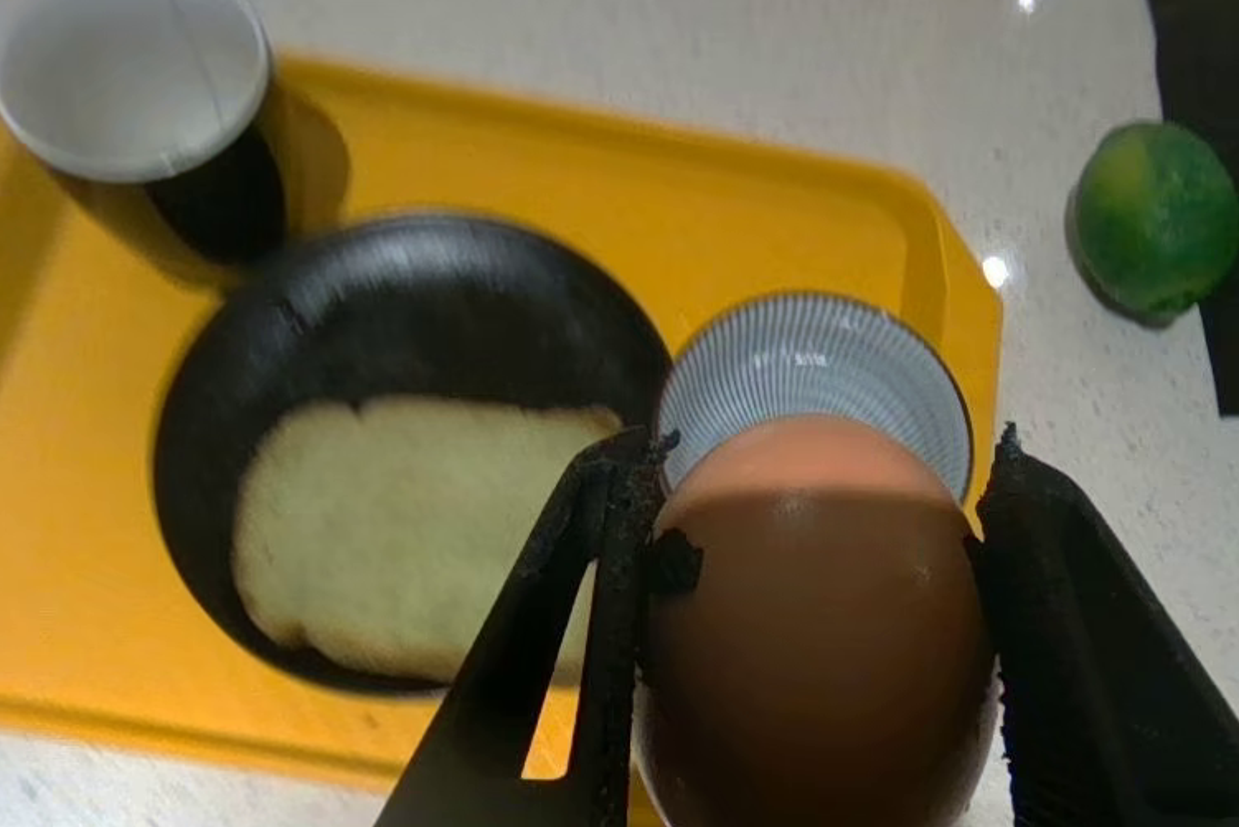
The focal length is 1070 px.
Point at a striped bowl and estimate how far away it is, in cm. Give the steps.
Location: (748, 370)
Edges: (667, 386), (962, 400)
Apparent size = √((962 − 667)² + (400 − 386)²) = 295 px
Actual size ≈ 10.9 cm
Depth = focal length × actual size / apparent size = 1070 × 10.9 / 295 = 39.5 cm
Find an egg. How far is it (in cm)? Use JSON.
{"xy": [810, 659], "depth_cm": 10.9}
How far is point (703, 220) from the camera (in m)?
0.482
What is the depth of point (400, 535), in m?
0.390
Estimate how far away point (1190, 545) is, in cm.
45.5
